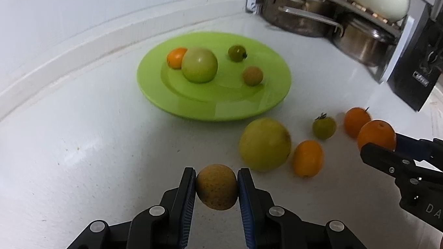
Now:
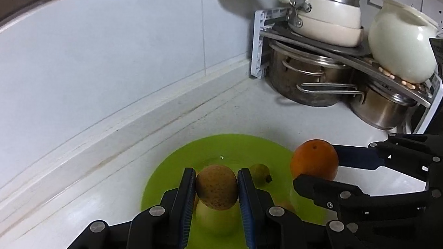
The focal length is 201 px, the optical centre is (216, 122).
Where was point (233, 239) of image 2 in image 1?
[210, 89]
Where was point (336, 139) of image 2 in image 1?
[314, 55]
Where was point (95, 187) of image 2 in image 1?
[105, 65]
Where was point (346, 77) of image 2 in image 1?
[327, 12]
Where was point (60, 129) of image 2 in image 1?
[87, 18]
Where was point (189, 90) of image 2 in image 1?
[193, 7]
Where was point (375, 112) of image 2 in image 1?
[356, 46]
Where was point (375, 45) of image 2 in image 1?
out of view
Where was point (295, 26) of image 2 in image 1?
out of view
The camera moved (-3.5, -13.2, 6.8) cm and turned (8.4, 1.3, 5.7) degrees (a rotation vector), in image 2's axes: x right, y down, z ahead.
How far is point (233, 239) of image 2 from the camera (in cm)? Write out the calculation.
Match in image 1: (210, 89)
Lens distortion: too large to triangulate
Depth by eye: about 19.3 cm
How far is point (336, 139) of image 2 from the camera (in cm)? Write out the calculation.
Match in image 1: (314, 55)
Lens distortion: too large to triangulate
Depth by eye: about 31.3 cm
